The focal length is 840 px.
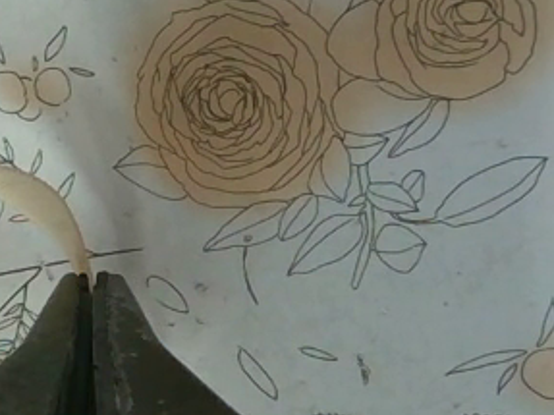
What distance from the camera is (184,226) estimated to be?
0.561 ft

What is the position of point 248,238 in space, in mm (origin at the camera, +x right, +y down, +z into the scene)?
(-6, 6, 169)

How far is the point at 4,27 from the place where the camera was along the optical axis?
16.6 cm

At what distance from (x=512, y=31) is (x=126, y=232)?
0.082 metres

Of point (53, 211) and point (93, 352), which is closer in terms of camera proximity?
point (93, 352)

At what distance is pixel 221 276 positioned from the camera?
0.173 meters

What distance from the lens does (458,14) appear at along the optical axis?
152mm

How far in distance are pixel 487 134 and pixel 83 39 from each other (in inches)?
3.05

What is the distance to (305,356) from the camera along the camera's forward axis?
17.4 cm

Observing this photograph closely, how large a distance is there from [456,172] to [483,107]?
1.3 centimetres

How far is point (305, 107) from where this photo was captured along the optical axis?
0.527 ft

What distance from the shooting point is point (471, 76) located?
15.5 centimetres

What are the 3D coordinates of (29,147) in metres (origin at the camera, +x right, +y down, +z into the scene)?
(-0.053, -0.013, 0.172)

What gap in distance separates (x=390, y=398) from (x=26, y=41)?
10.3cm

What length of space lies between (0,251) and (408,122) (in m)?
0.091

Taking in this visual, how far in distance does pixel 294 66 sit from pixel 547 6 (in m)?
0.043

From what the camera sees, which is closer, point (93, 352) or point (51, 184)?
point (93, 352)

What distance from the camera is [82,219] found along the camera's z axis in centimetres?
17.4

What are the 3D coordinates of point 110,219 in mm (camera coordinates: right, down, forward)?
(-35, 2, 173)

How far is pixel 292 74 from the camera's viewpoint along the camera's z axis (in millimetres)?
159

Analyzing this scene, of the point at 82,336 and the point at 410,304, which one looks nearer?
the point at 82,336
